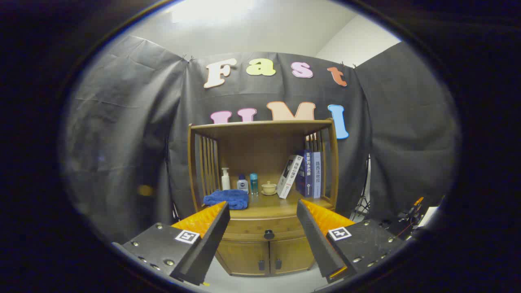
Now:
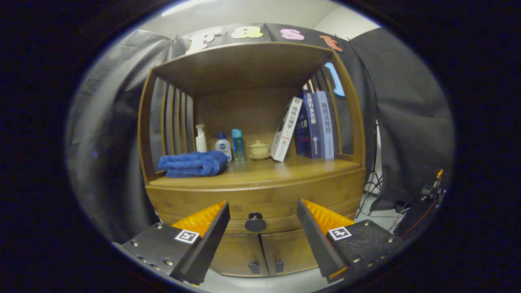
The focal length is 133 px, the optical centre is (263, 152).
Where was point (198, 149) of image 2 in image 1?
[224, 186]
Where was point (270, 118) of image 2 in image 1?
[277, 161]
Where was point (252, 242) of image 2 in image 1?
[263, 246]
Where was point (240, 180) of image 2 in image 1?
[261, 214]
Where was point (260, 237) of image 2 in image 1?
[269, 243]
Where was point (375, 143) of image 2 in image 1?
[366, 174]
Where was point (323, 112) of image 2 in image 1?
[316, 168]
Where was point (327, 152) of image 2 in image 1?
[315, 194]
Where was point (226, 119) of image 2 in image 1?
[244, 161]
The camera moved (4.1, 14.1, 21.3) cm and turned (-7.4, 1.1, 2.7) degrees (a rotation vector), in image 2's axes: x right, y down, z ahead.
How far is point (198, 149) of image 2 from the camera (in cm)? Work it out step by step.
Match in image 1: (224, 186)
Lens distortion: too large to triangulate
Depth by eye ≈ 50.6 cm
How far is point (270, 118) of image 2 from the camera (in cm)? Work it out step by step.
Match in image 1: (277, 161)
Lens distortion: too large to triangulate
Depth by eye ≈ 59.5 cm
